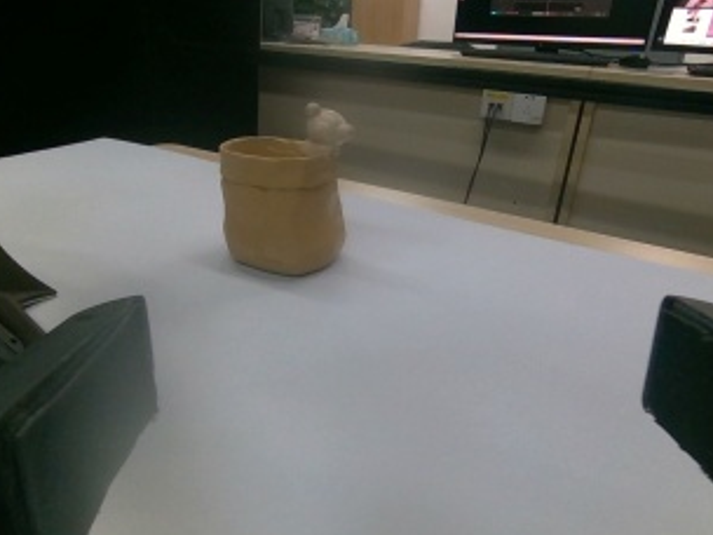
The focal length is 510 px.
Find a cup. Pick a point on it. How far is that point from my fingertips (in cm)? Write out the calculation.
Where the fingertips would meet: at (391, 308), depth ≈ 11.2 cm
Cup: at (282, 202), depth ≈ 31.7 cm
Ahead = object depth - fingertip depth = 31.7 - 11.2 = 20.5 cm
Right of the fingertips ≈ -5.1 cm
Down from the fingertips ≈ -5.3 cm
Straight-line distance = sqrt(ahead^2 + right^2 + down^2) = sqrt(20.5^2 + (-5.1)^2 + (-5.3)^2) = 21.8 cm
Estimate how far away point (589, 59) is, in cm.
147.6
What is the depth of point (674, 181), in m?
1.300
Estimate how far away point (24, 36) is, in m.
0.967
